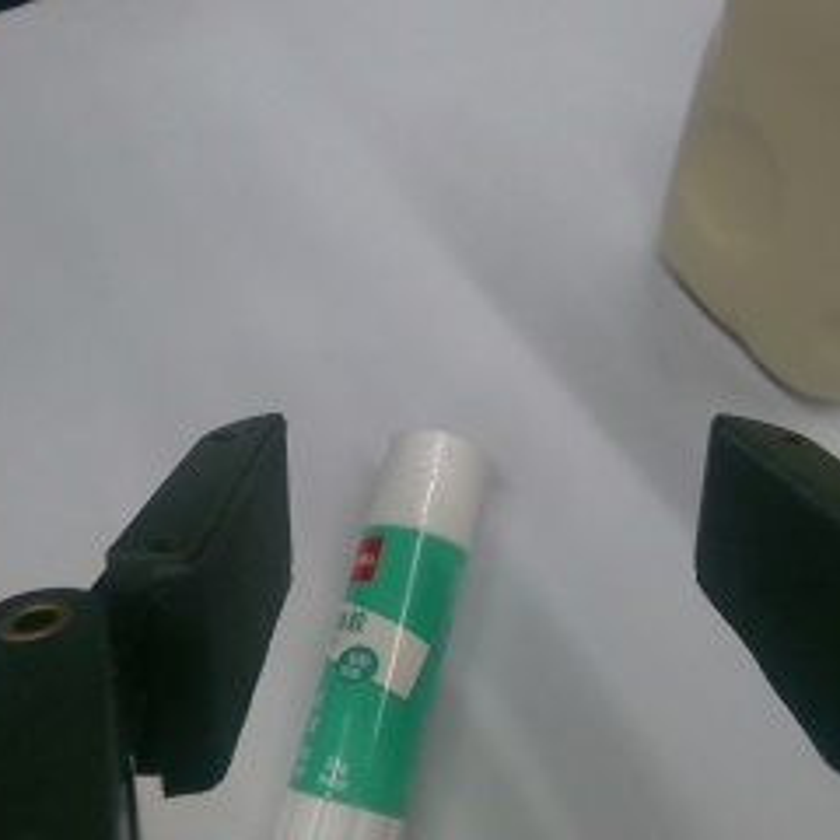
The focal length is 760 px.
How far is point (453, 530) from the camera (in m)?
0.18
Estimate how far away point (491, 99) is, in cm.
27.8
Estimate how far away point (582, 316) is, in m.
0.23
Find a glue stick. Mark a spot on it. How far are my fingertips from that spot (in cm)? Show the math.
Where the fingertips would meet: pixel (471, 478), depth ≈ 11.2 cm
Glue stick: pixel (358, 747), depth ≈ 15.1 cm
Forward = object depth - fingertip depth = 15.1 - 11.2 = 3.9 cm
Right of the fingertips ≈ -1.9 cm
Down from the fingertips ≈ 5.6 cm
Total distance = √(forward² + right² + down²) = √(3.9² + (-1.9)² + 5.6²) = 7.1 cm
